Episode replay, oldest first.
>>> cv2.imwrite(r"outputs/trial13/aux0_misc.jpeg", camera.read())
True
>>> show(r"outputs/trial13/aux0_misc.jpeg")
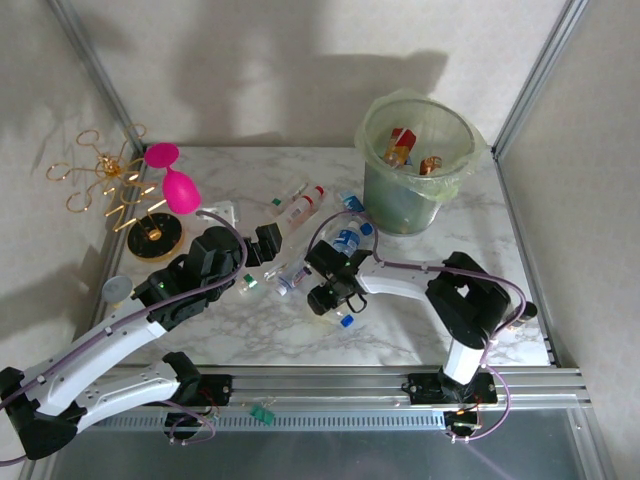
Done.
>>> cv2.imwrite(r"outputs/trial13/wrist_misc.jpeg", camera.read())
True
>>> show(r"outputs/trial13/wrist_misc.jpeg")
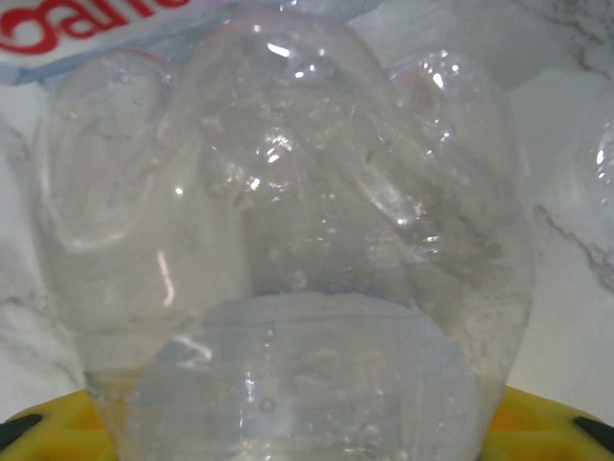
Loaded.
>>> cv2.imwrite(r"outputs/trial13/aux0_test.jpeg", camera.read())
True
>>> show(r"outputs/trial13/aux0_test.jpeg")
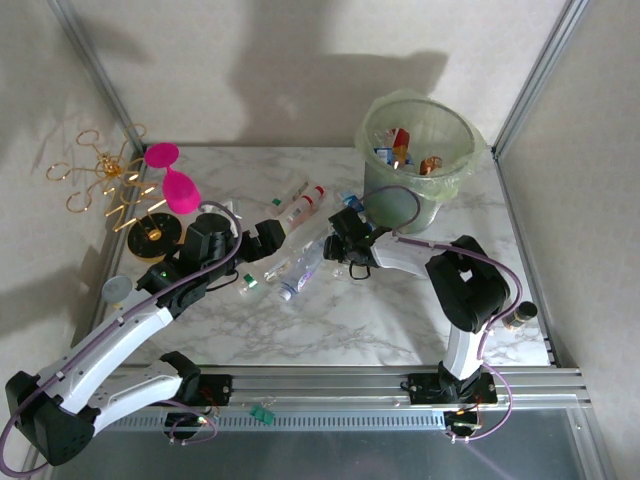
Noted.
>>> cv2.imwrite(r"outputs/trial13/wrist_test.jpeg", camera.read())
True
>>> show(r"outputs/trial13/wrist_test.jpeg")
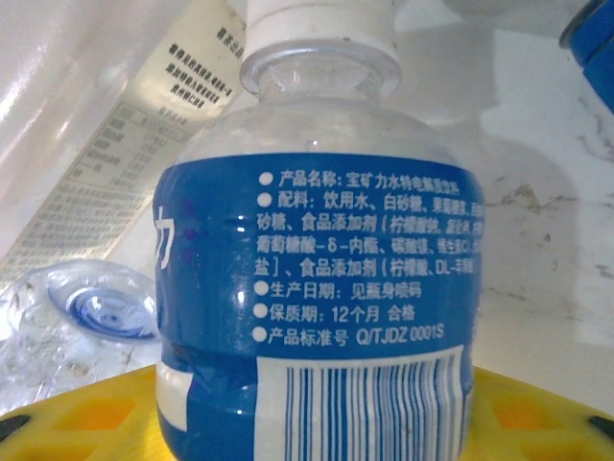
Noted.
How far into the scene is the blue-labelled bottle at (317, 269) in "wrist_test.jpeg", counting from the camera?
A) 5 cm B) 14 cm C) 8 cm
A
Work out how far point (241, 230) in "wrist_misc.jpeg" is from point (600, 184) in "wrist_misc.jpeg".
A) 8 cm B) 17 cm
A
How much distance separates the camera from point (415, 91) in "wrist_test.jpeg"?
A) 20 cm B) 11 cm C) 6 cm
B
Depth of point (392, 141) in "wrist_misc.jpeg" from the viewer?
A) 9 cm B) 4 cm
A
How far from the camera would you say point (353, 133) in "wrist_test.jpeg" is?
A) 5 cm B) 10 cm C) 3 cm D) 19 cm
A
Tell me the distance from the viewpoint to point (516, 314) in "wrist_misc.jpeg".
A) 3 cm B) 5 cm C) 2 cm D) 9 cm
D
